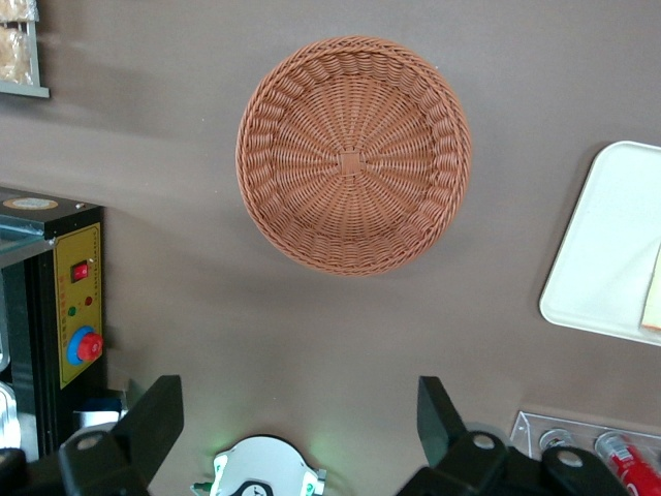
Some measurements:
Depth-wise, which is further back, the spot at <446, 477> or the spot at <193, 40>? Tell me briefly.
My answer is the spot at <193, 40>.

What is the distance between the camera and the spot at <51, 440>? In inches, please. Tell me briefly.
Estimated at 23.5 inches.

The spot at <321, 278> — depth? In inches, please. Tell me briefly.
Looks like 23.8 inches.

